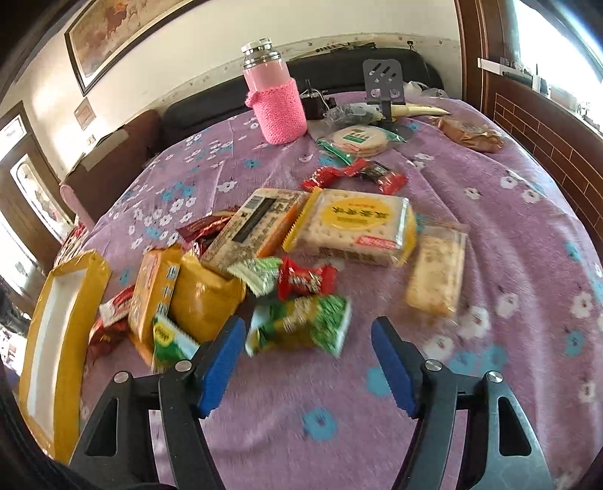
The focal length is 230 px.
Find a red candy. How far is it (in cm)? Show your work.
Location: (305, 281)
Edges: (278, 276), (335, 286)
Apparent size = sqrt((335 - 278)^2 + (286 - 276)^2) = 58 px
Actual size ≈ 4.1 cm
Depth = focal length * actual size / apparent size = 230 * 4.1 / 58 = 16.3 cm
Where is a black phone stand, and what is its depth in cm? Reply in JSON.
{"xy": [384, 87], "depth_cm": 25.7}
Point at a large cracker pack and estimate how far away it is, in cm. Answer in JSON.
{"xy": [354, 226], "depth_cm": 17.6}
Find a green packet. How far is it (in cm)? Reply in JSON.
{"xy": [302, 327], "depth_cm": 12.7}
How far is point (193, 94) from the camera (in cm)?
123.3
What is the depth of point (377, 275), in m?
0.17
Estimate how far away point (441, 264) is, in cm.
14.7
